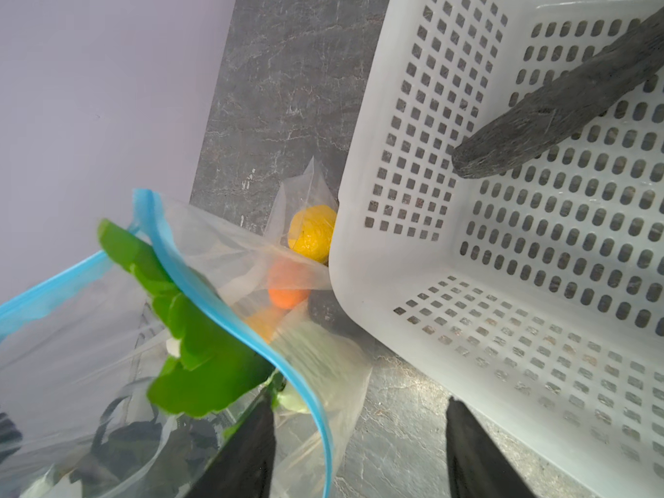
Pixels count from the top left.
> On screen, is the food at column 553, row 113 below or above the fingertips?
above
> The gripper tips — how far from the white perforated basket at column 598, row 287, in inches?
7.7
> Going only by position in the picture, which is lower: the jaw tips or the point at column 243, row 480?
the point at column 243, row 480
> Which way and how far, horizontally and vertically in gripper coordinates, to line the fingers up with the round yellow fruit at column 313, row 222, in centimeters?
left 4.6 and down 6.4
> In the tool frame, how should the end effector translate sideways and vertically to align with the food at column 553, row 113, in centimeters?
right 12.2 and up 5.8
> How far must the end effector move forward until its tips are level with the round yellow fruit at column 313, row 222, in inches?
10.3
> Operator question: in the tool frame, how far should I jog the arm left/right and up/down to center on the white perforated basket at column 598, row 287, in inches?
right 6.2 and down 1.5
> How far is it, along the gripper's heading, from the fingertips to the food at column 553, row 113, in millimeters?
148
